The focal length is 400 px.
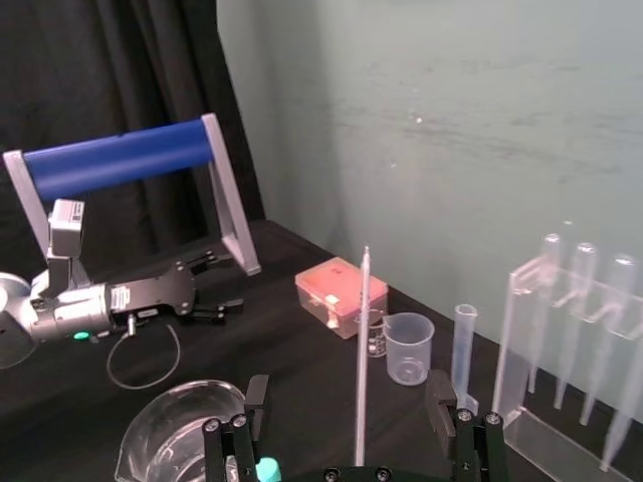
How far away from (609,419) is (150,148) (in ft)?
2.228

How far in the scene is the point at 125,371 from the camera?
532mm

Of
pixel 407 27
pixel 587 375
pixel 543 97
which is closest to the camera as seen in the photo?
pixel 543 97

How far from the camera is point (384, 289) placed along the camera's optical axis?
54.7cm

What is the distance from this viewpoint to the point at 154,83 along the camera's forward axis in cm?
104.4

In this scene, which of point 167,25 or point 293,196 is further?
point 293,196

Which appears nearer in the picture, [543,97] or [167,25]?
[543,97]

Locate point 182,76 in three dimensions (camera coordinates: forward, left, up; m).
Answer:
(0.902, 0.328, 0.392)

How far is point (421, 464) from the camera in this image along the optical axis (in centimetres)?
37.3

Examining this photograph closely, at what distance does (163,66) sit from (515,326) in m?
0.970

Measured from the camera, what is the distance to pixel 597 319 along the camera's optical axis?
0.266m

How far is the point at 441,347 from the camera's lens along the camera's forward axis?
50.5 centimetres

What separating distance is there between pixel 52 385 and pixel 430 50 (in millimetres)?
809

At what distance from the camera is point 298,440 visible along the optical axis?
0.412 metres

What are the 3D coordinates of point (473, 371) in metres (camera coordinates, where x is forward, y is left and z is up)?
(0.465, -0.175, -0.146)

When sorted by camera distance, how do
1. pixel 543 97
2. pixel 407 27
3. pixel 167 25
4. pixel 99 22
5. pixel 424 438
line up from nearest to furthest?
1. pixel 424 438
2. pixel 543 97
3. pixel 407 27
4. pixel 167 25
5. pixel 99 22

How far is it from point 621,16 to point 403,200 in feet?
1.694

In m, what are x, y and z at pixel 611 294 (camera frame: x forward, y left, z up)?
(0.267, -0.195, -0.032)

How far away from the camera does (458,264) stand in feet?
2.849

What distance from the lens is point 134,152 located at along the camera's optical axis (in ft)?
1.979

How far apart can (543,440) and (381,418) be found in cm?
15.5

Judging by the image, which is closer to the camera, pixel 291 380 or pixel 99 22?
pixel 291 380

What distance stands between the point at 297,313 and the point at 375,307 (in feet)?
0.414
